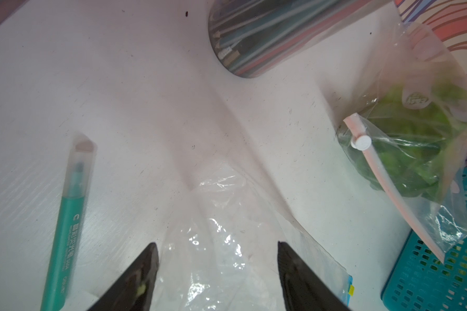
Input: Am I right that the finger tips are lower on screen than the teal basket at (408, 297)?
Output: No.
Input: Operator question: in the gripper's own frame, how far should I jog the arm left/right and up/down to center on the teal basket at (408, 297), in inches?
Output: You'd move 12.6 in to the right and 9.6 in down.
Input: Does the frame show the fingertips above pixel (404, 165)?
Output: No.
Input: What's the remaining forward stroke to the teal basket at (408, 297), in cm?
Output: The teal basket at (408, 297): 9.7 cm.
